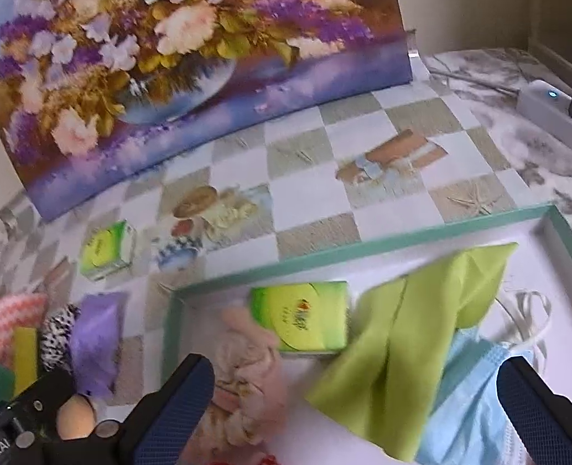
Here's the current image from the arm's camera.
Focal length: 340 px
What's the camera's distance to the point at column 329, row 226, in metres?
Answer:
0.277
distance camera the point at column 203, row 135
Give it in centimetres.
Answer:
41.2
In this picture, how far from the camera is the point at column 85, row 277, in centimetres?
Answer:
35.2
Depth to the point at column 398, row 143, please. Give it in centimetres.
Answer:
30.8
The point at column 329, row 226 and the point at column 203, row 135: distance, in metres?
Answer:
0.229
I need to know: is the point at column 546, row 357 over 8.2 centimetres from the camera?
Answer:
Yes.
